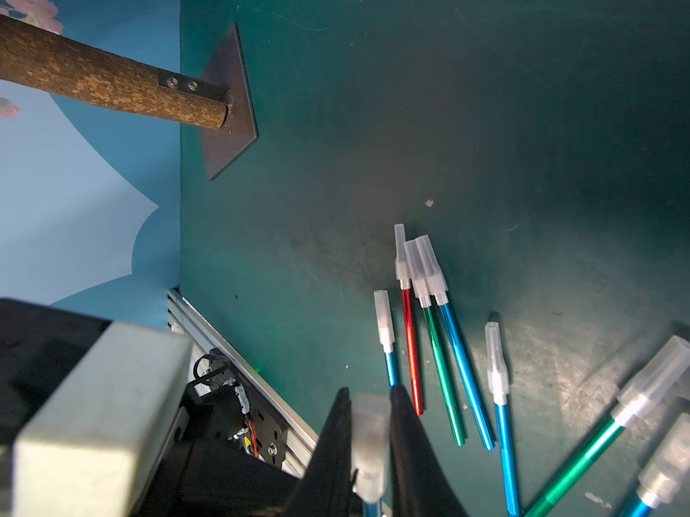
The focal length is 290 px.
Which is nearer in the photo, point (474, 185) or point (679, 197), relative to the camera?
point (679, 197)

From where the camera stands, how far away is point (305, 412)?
0.344 meters

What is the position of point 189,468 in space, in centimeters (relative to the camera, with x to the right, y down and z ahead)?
(-5.5, 7.0, 11.2)

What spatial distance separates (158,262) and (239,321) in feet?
0.882

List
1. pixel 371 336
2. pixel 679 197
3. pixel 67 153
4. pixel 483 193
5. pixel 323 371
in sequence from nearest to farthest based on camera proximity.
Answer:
1. pixel 679 197
2. pixel 483 193
3. pixel 371 336
4. pixel 323 371
5. pixel 67 153

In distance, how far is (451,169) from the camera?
0.194 meters

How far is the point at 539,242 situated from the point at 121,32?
24.00 inches

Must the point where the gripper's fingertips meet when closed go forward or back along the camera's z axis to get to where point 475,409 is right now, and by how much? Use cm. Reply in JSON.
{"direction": "forward", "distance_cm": 9.9}

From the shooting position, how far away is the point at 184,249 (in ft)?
1.768

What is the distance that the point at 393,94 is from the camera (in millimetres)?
218

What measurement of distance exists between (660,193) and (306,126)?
0.266m

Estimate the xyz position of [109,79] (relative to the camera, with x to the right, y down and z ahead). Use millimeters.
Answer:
(-230, -165, 294)

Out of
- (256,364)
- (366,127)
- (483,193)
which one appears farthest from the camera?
(256,364)

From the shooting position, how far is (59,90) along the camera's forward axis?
28.2cm

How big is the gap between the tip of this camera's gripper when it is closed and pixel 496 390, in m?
0.129

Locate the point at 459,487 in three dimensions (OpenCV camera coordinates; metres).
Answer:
(0.087, 0.159, 0.219)

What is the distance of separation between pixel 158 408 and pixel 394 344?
200 millimetres

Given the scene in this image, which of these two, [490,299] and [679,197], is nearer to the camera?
[679,197]

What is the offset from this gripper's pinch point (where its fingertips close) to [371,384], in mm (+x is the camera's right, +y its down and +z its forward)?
(18, 61, 171)

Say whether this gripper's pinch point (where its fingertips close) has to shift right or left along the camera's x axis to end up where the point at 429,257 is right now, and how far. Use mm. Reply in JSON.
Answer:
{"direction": "right", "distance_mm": 55}

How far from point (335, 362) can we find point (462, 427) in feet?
0.422

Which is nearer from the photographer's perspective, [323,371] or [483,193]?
[483,193]

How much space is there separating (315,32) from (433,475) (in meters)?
0.320

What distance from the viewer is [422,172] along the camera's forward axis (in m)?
0.209

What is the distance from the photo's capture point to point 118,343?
72 mm

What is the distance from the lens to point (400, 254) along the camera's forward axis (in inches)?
8.79

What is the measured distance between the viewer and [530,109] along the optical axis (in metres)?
0.158
